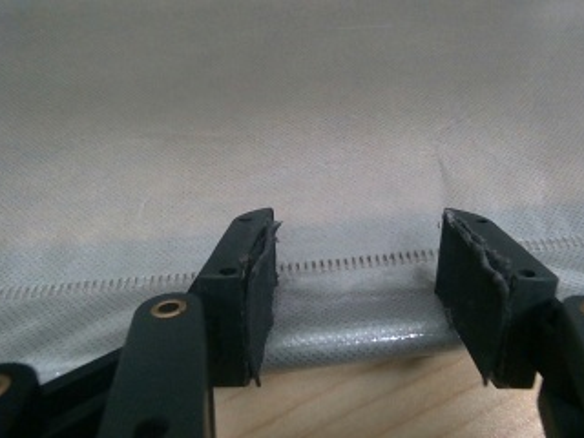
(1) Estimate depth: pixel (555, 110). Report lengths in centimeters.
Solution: About 13.5 centimeters.
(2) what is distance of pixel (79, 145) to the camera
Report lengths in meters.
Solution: About 0.138 meters.
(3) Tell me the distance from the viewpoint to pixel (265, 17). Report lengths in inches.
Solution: About 7.0 inches.
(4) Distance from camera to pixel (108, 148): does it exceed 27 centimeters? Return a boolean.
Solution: False
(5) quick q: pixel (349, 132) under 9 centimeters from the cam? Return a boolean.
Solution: False
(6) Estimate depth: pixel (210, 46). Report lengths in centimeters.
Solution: About 16.7 centimeters.
